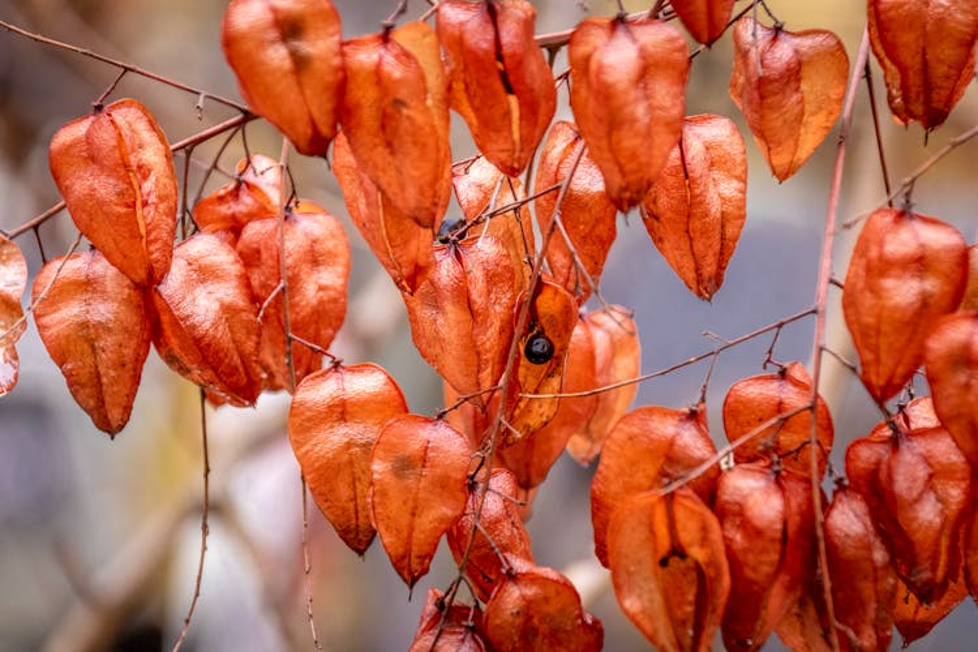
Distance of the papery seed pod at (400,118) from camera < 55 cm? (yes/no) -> Yes
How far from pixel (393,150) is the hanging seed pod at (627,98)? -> That's roughly 6 cm.
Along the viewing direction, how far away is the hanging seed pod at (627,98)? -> Close to 41 cm.
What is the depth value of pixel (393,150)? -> Approximately 41 cm.
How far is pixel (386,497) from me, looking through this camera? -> It's 44 cm away.
